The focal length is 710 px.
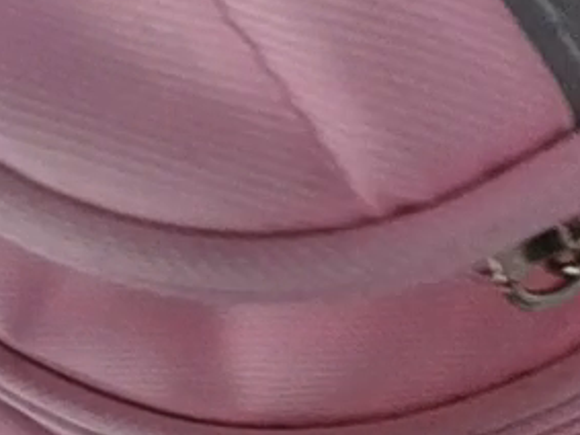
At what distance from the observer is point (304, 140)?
0.080m

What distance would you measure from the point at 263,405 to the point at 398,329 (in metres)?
0.022

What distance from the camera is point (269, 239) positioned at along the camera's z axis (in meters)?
0.083

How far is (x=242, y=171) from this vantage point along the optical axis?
0.081 m

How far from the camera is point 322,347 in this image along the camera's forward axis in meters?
0.095

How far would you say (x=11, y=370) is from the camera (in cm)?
9.4

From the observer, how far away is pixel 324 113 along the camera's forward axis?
7.9 cm

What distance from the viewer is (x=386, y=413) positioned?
0.336 feet

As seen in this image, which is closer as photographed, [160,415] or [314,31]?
[314,31]

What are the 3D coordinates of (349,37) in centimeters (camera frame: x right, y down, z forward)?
(0.7, -2.0, 7.7)

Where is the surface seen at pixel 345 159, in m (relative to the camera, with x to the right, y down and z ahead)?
(0.006, -0.007, 0.080)

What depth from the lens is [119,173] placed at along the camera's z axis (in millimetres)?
80

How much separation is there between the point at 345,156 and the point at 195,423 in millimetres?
45

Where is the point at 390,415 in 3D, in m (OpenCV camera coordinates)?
(0.016, 0.029, 0.103)

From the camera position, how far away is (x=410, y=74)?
0.078 meters

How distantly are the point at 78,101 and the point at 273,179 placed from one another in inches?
0.96
